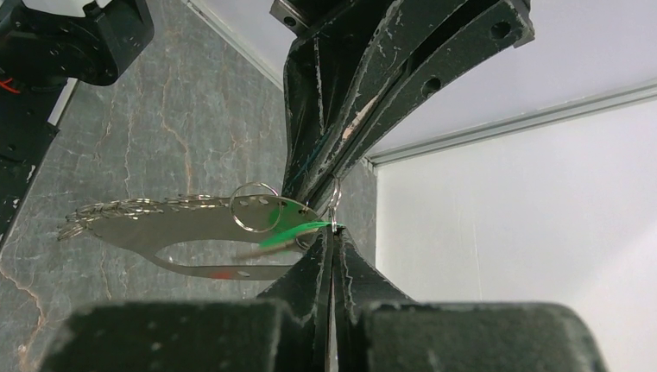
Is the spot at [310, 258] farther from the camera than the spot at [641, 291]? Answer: no
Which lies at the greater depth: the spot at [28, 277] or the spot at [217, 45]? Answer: the spot at [217, 45]
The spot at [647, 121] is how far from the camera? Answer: 72.8 cm
